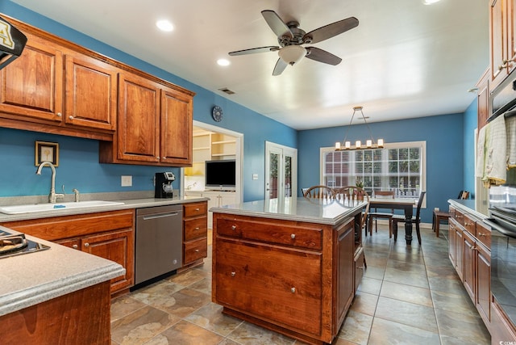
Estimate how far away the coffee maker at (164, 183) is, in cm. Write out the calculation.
Edge pixels: (164, 171), (164, 198)
Physical size ~ 33.3 cm
Size in pixels = 198 - 171 = 27 px
Focal length ~ 260 px
Distance = focal length * physical size / size in pixels = 260 * 33.3 / 27 = 320.7 cm
